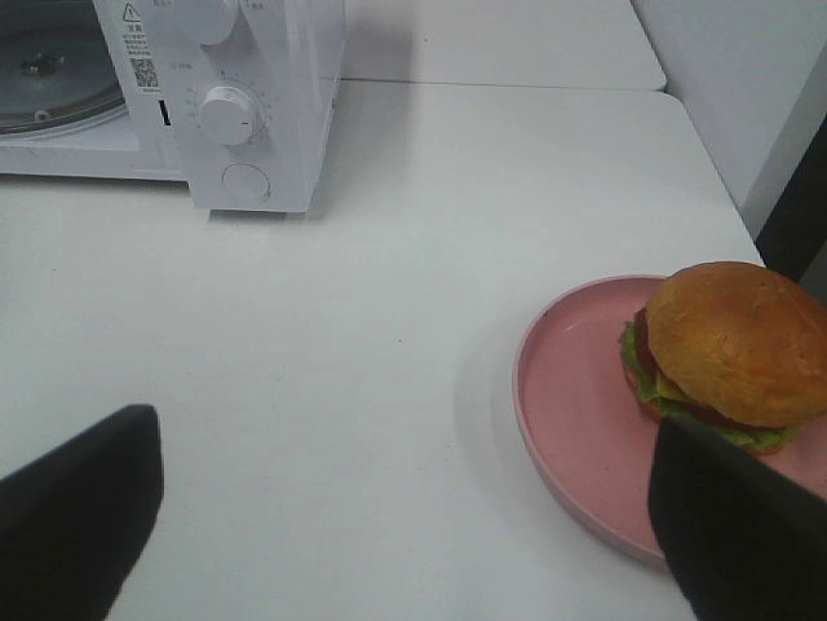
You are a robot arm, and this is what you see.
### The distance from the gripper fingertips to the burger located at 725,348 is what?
26.0 centimetres

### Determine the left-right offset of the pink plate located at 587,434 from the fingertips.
Right by 10.8 centimetres

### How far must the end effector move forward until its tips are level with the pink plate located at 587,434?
22.6 centimetres

